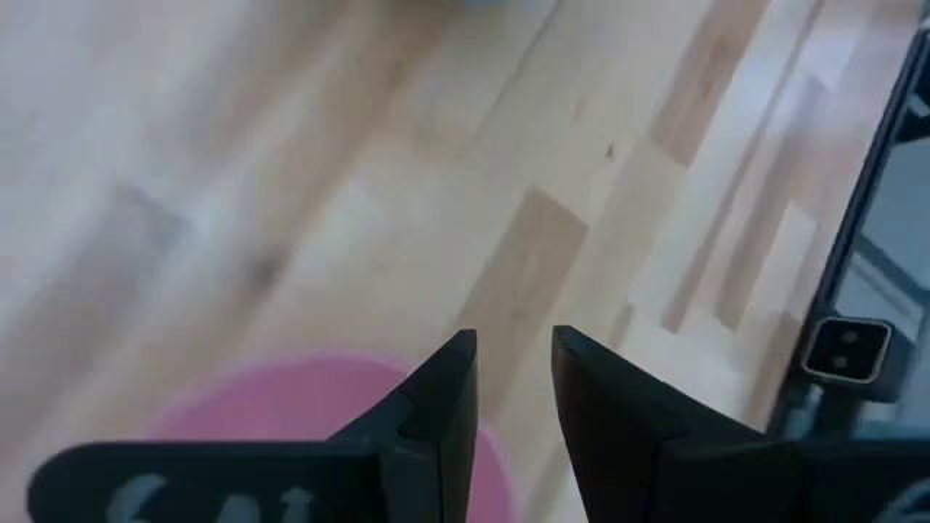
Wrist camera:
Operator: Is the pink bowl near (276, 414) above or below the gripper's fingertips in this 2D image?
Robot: Below
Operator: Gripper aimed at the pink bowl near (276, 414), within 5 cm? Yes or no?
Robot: No
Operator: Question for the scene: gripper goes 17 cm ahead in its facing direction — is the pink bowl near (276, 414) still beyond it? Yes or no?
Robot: No
